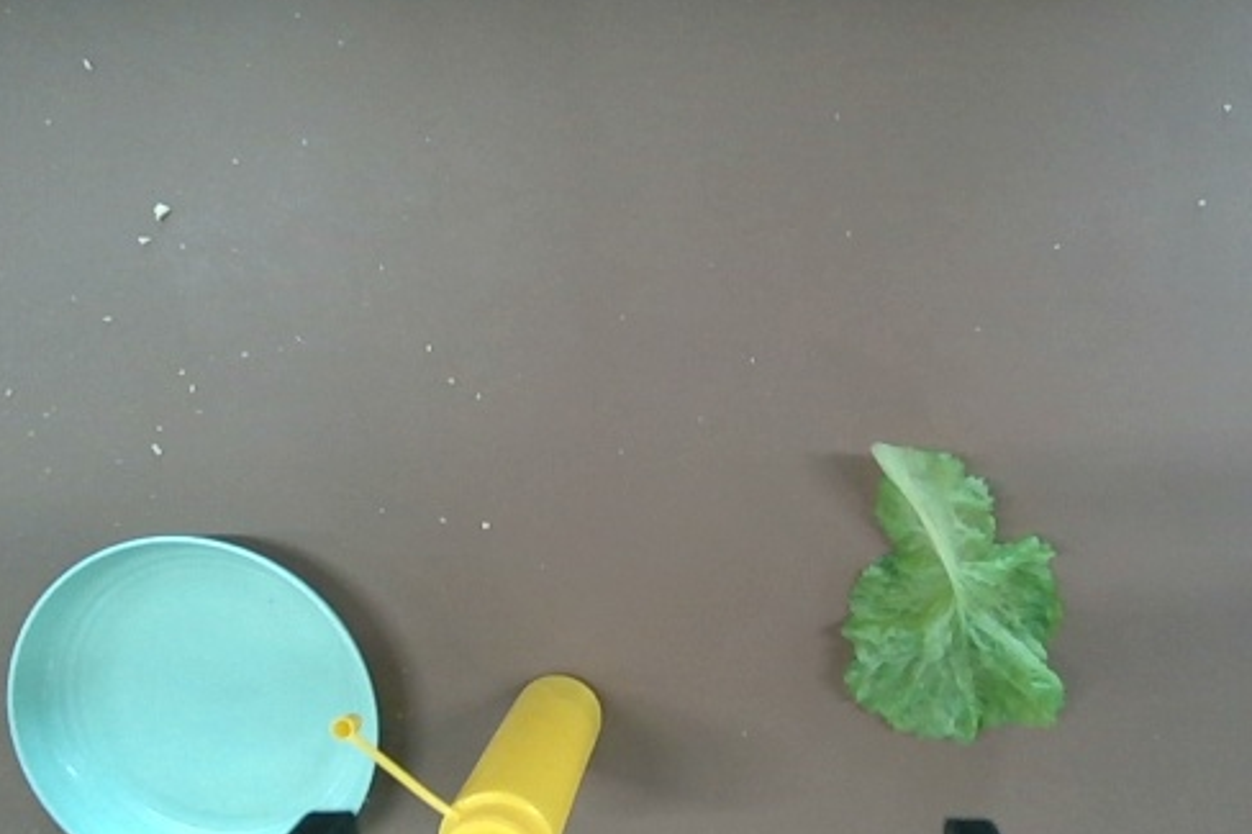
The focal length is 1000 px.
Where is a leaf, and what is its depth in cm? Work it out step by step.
Location: (955, 614)
Edges: (942, 737), (979, 478)
Span in pixels = √((979 − 942)² + (737 − 478)²) = 262 px
Physical span ≈ 13.9 cm
Distance = focal length × physical span ÷ span in pixels = 1000 × 13.9 ÷ 262 = 53.1 cm
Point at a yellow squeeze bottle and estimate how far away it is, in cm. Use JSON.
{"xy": [504, 822], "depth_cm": 39.0}
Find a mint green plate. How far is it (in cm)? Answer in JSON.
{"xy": [180, 686], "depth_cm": 53.9}
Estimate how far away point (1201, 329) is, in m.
0.496
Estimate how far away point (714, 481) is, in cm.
51.7
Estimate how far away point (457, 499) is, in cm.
52.2
